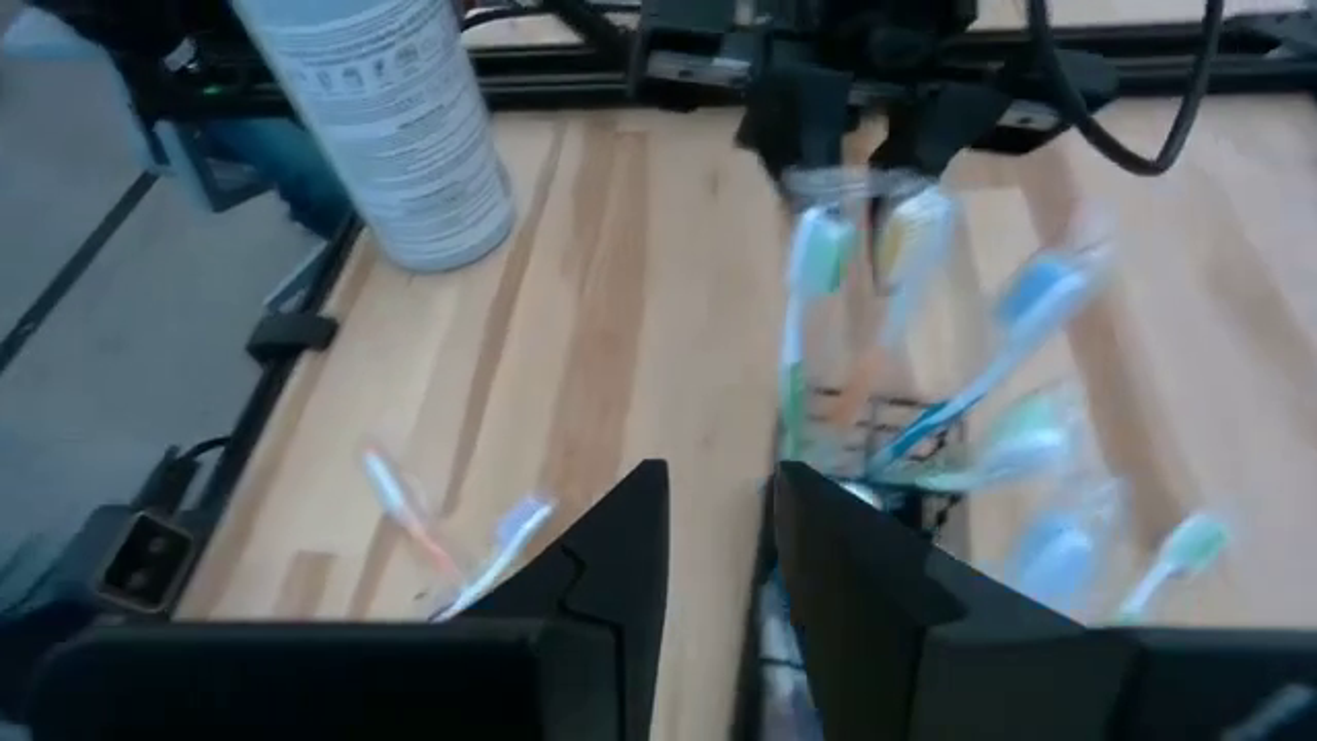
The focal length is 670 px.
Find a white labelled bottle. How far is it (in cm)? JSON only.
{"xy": [367, 60], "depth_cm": 35.8}
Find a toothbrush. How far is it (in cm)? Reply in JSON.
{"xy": [1190, 548], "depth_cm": 32.2}
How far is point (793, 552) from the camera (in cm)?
9.2
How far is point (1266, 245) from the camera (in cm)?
43.2
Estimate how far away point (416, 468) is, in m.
0.40
